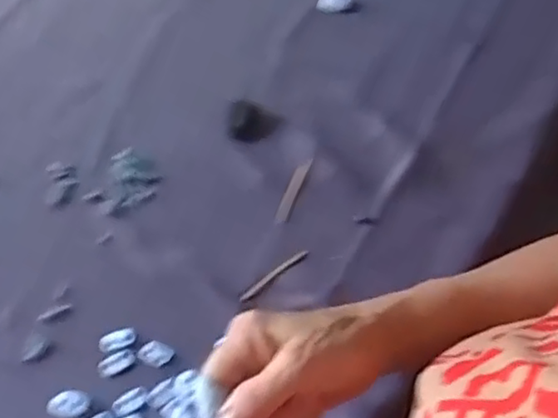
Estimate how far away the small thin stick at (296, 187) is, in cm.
51.8
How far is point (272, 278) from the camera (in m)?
0.49
